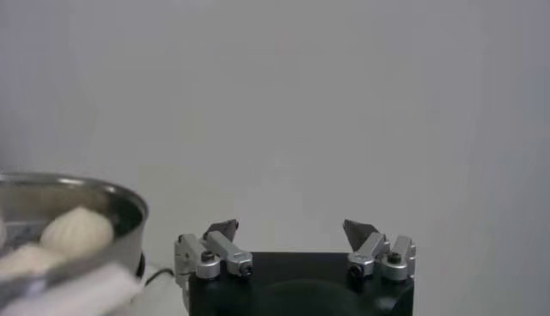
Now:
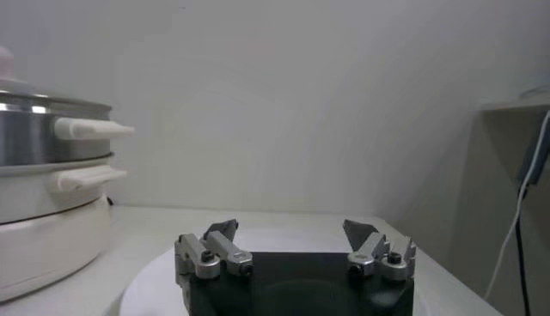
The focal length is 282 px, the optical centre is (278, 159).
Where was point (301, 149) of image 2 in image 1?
[425, 279]
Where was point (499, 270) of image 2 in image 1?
out of view
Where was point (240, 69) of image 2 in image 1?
[348, 144]
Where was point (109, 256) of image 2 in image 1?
out of view
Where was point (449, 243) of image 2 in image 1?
out of view
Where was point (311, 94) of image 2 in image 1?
[460, 198]
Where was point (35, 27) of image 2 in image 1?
[134, 73]
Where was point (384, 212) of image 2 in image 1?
out of view
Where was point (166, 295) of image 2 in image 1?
out of view
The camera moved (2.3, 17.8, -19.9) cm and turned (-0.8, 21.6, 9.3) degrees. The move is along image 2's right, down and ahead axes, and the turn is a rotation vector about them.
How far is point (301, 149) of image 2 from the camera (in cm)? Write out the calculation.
Same point in image 1: (425, 279)
Lens distortion: small
Corrected for the turn = (425, 279) rotated by (0.8, -21.6, -9.3) degrees = (322, 246)
Parallax in y = 246 - 149 = 97 px
Pixels from centre = 246 - 159 = 87 px
Depth = (focal length * move down - pixels from centre * move ahead) / parallax = (282 * 17.8 - 87 * (-19.9)) / 97 = (5019.6 - (-1731.3)) / 97 = 6750.9 / 97 = 69.6 cm
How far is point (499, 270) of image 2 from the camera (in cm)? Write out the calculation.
Same point in image 1: out of view, so can't triangulate
Depth by eye ~ 76.8 cm
